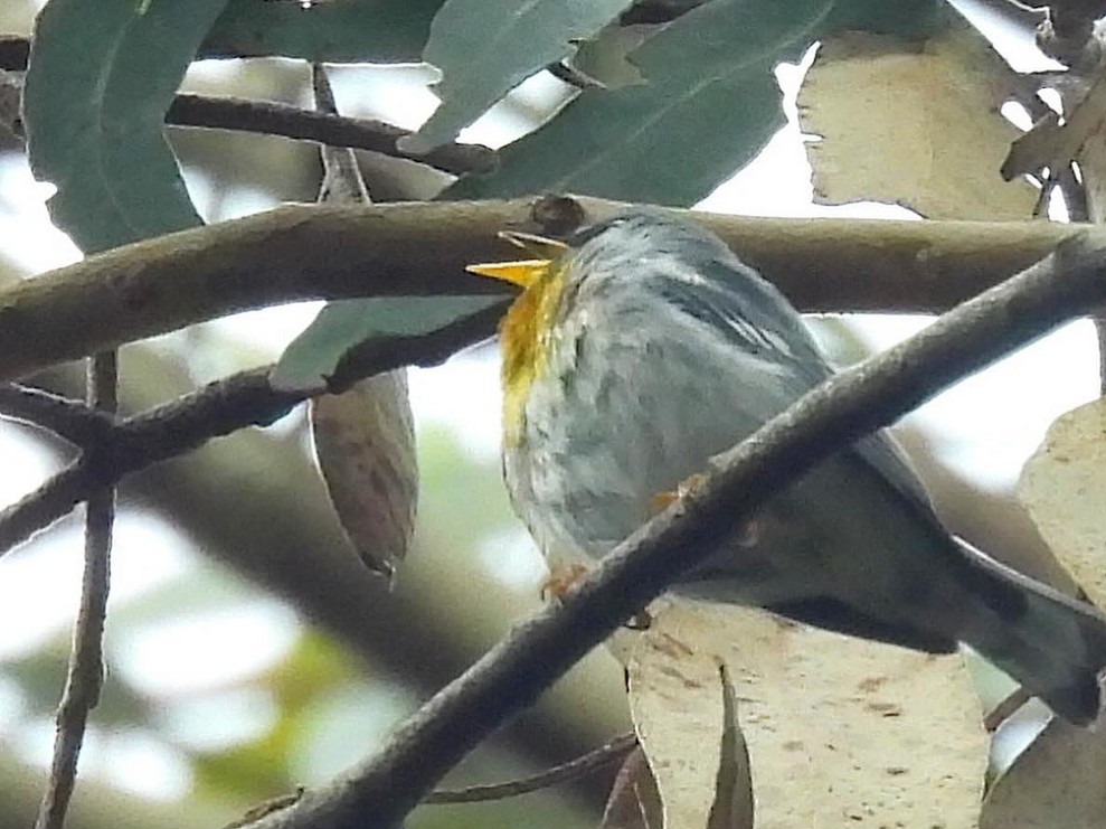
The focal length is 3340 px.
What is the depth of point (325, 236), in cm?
45.8
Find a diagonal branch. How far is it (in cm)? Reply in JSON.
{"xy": [323, 129], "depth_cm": 51.1}
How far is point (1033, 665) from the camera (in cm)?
49.7
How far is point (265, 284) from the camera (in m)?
0.461
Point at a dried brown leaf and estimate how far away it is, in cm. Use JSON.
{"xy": [813, 792], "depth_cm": 43.8}
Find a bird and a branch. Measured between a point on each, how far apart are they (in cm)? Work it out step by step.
Bird: pixel (703, 386), depth ≈ 54.1 cm
Branch: pixel (74, 690), depth ≈ 48.6 cm
Gap across the image ≈ 10.3 cm
Depth gap = 54.1 - 48.6 = 5.5 cm
Total distance = √(gap across the image² + depth gap²) = √(10.3² + 5.5²) = 11.7 cm
